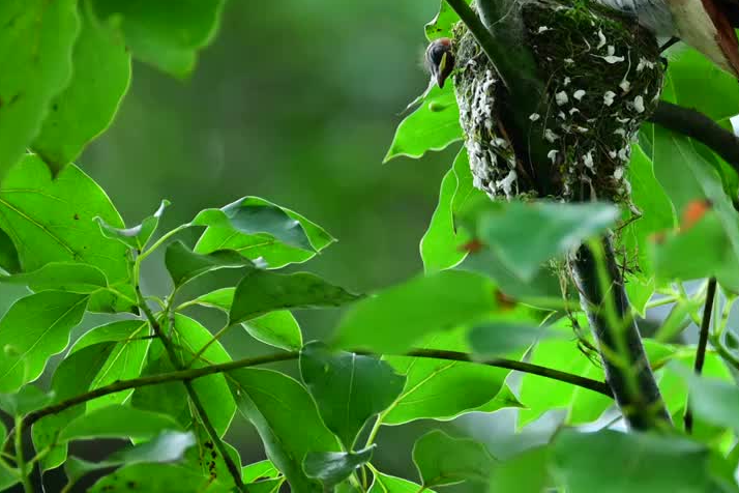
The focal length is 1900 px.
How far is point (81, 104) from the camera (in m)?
0.572
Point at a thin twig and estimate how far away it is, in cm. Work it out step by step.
Position in the image: (294, 356)
Opposite edges: (27, 416), (603, 384)
Size in pixels = √((603 - 27)² + (416 - 384)²) = 577 px
Actual size ≈ 19.5 cm
Depth = focal length × actual size / size in pixels = 1900 × 19.5 / 577 = 64.2 cm
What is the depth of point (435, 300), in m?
0.495
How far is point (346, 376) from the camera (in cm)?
63.8
